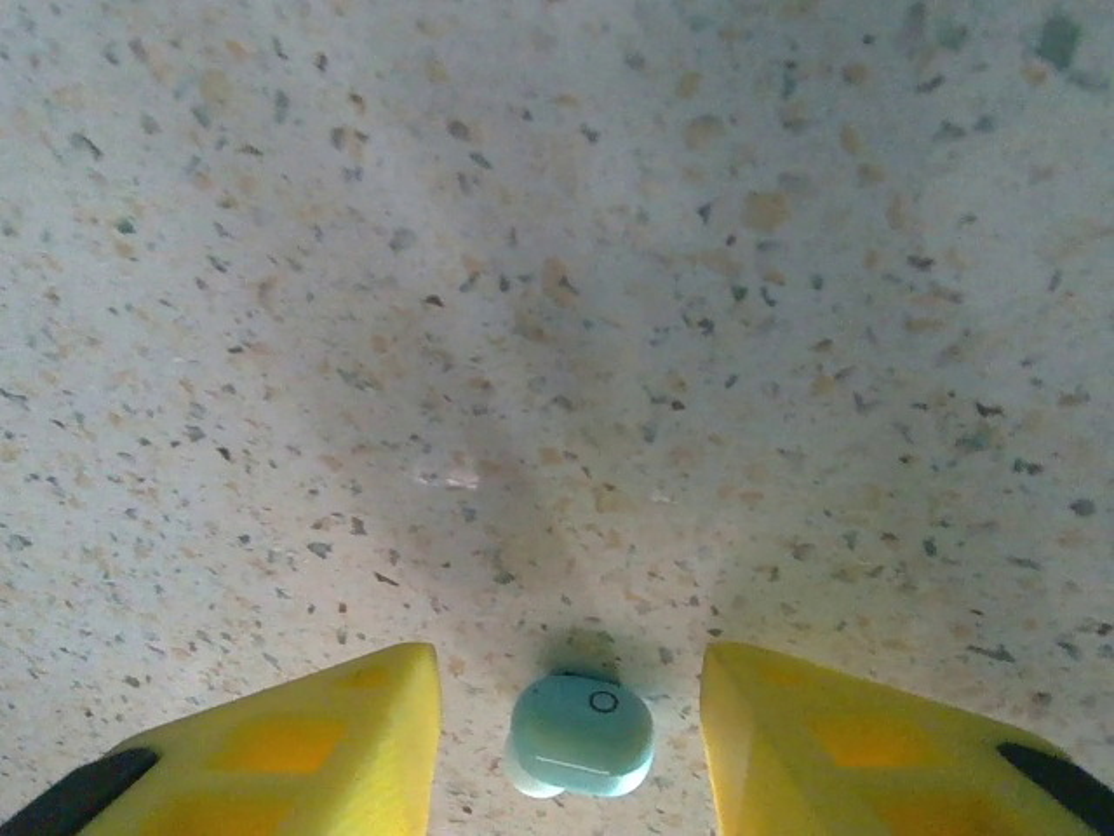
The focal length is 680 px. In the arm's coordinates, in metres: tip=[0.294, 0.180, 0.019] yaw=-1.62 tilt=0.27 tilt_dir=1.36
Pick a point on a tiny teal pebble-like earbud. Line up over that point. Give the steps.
Tiny teal pebble-like earbud: at (582, 730)
Where the gripper would land: (586, 632)
Offset right in the picture ≈ 0.001 m
Offset up in the picture ≈ -0.009 m
Picture right, in the arm's axes = (cos(yaw), sin(yaw)) = (cos(-1.62), sin(-1.62)) = (-0.049, -0.999)
Picture up, in the arm's axes = (-sin(yaw), cos(yaw)) = (0.999, -0.049)
Move = offset right × picture right + offset up × picture up = 0.001 × (-0.049, -0.999) + (-0.009) × (0.999, -0.049) = (-0.009, -0.001) m
New position = tip + move = (0.294, 0.180) + (-0.009, -0.001) = (0.285, 0.179) m
Length of the move = √((-0.009)² + (-0.001)²) = 0.009 m
Lined up to begin with (within 0.02 m)? 0.009 < 0.02, so yes
